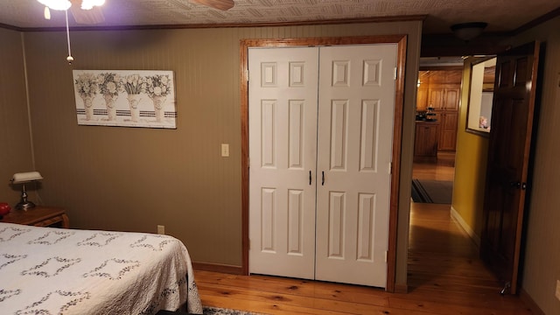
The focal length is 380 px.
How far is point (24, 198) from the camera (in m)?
3.369
